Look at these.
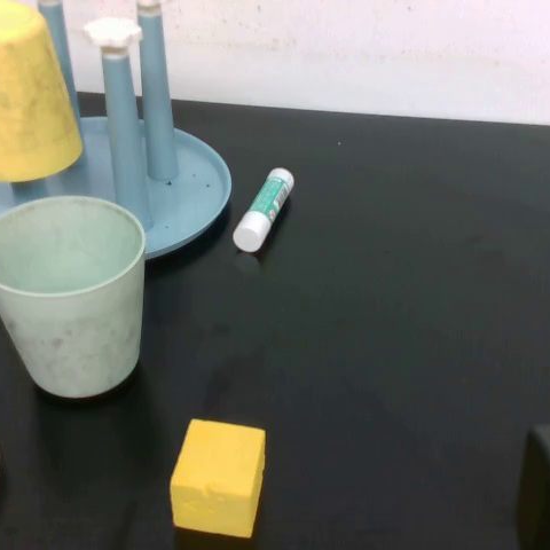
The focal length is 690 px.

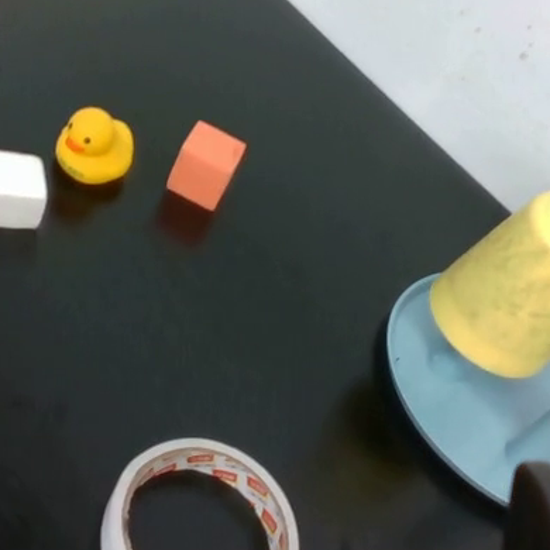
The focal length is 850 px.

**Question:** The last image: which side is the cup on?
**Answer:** right

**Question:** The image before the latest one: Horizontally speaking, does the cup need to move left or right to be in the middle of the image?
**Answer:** right

